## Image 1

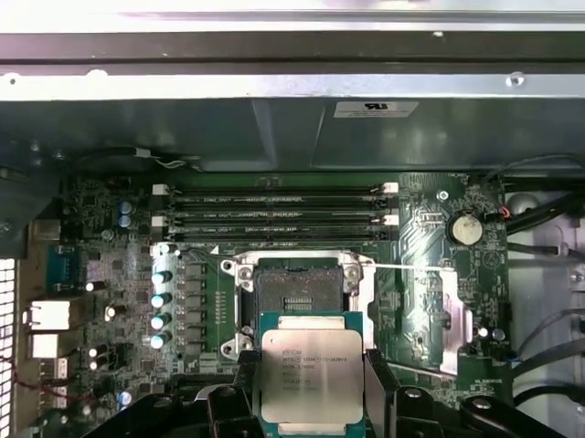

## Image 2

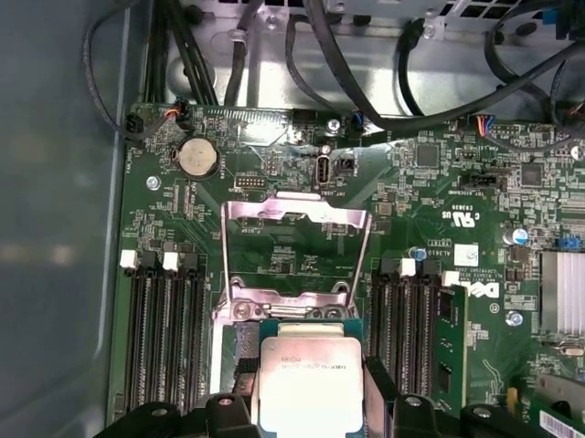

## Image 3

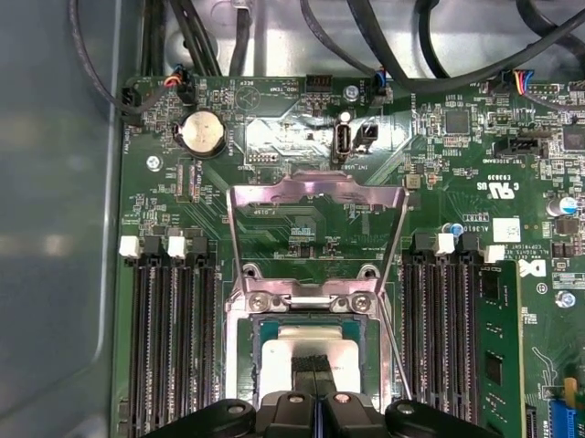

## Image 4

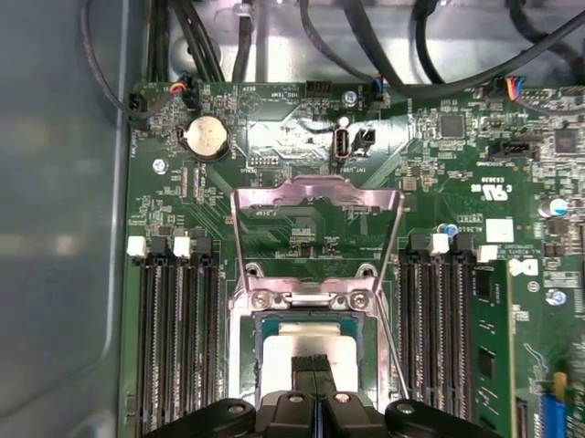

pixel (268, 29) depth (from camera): 20.2 centimeters.
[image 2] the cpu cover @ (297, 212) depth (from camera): 19.3 centimeters.
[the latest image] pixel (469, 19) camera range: 20.2 centimeters.
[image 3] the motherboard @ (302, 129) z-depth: 17.6 centimeters.
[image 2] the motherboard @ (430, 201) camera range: 19.5 centimeters.
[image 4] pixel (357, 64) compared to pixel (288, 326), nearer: Pixel (288, 326).
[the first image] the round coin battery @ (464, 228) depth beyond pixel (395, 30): 14.2 centimeters.
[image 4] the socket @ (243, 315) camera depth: 17.2 centimeters.
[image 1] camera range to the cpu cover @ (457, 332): 19.6 centimeters.
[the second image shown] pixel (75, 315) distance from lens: 15.8 centimeters.
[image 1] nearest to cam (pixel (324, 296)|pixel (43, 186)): Pixel (43, 186).
